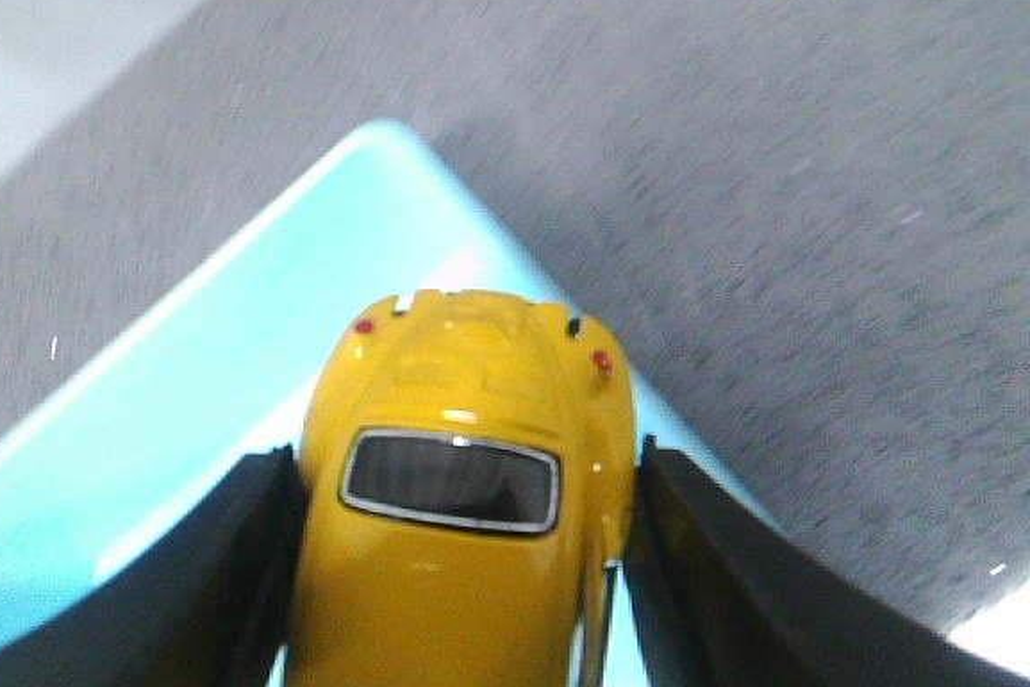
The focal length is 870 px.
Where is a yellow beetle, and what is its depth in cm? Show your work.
Pixel: (468, 443)
Edge pixels: (308, 526), (621, 550)
Apparent size = √((621 − 308)² + (550 − 526)²) = 314 px
Actual size ≈ 4.0 cm
Distance = focal length × actual size / apparent size = 870 × 4.0 / 314 = 11.1 cm
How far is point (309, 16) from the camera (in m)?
0.405
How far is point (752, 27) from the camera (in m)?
0.339
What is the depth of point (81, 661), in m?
0.071
